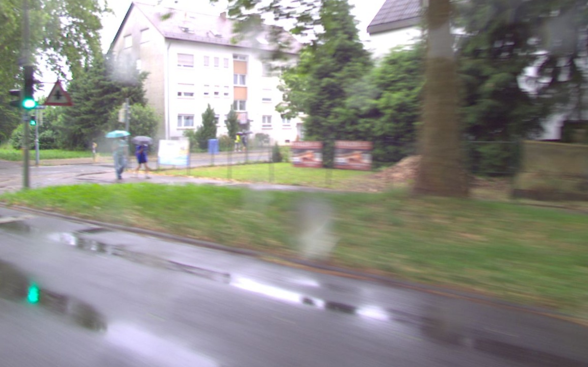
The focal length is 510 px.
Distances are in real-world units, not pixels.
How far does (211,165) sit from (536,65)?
16.0 m

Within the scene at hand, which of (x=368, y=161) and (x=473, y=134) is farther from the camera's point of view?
(x=473, y=134)

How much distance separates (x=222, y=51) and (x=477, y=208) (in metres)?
44.6

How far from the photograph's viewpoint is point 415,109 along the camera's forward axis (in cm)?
2080

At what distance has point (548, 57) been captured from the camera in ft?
60.8

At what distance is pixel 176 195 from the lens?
11.2 m

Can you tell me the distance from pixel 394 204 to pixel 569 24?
12239mm

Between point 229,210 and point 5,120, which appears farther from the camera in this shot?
point 5,120

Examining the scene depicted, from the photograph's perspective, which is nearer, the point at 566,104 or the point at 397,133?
the point at 566,104

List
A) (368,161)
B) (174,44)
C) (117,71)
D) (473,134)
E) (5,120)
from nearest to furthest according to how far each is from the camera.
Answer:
(368,161)
(473,134)
(117,71)
(174,44)
(5,120)

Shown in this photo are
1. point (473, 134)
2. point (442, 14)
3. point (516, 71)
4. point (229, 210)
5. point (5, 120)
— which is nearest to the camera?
point (442, 14)

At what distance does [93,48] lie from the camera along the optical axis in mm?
33594

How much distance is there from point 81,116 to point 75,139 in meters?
3.90

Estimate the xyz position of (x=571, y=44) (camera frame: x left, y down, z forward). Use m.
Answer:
(-8.75, -4.30, 16.35)

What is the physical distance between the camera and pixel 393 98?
21.4 metres

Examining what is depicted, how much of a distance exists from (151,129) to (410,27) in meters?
21.7

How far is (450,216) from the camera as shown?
306 inches

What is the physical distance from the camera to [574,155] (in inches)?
549

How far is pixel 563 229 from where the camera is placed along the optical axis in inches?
272

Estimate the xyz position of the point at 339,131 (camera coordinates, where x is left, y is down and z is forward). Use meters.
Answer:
(-2.10, -2.40, 23.99)

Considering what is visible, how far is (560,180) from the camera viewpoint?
1380cm

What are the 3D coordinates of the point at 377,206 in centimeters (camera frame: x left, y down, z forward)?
(-137, 36, 870)

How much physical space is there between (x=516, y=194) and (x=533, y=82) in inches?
258
